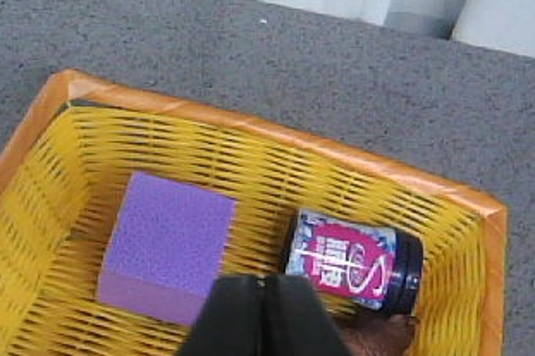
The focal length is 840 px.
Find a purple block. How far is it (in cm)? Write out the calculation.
Pixel: (166, 250)
Endpoints: (147, 314), (184, 185)
Span in pixels = sqrt((184 - 147)^2 + (314 - 185)^2) = 134 px
Actual span: about 7.4 cm
Depth = focal length * actual span / span in pixels = 840 * 7.4 / 134 = 46.4 cm
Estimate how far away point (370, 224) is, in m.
0.511
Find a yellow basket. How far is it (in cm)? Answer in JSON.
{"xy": [4, 306], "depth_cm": 45.6}
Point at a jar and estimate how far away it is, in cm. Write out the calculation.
Pixel: (363, 263)
Endpoints: (288, 237), (418, 281)
Span in pixels = sqrt((418 - 288)^2 + (281 - 237)^2) = 137 px
Actual span: about 7.9 cm
Depth = focal length * actual span / span in pixels = 840 * 7.9 / 137 = 48.4 cm
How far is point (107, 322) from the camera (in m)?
0.483
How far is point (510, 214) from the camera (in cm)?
58.1
